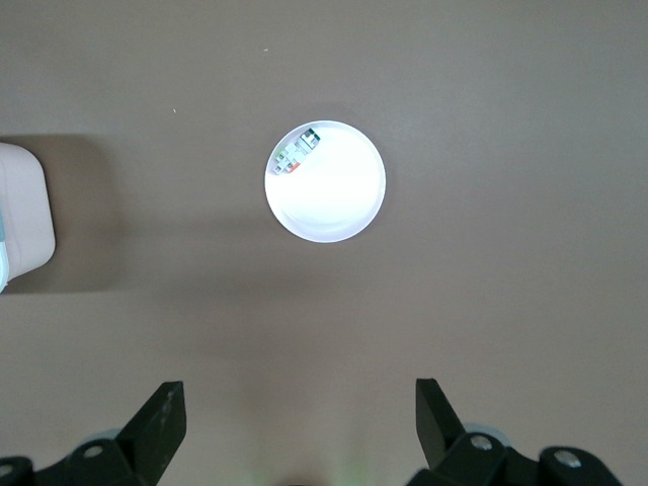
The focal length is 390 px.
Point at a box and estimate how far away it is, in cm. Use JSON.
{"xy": [23, 218], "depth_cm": 55.6}
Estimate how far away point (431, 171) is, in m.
0.606
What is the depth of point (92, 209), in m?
0.631
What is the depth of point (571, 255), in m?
0.626
